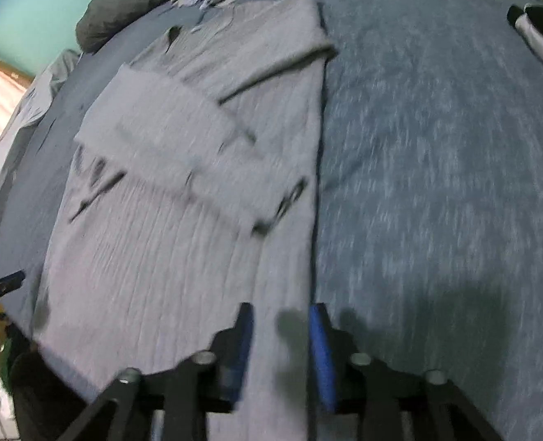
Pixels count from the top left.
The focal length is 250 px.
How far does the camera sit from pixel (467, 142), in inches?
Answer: Estimated at 6.3 in.
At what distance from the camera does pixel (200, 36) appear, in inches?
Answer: Around 14.6 in.
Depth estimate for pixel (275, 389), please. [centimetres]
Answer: Somewhere near 14.7 cm.
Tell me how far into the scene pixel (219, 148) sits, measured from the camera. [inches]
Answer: It's 9.3 in away.
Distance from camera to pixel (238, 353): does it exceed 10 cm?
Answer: no
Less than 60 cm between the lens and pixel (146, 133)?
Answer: yes
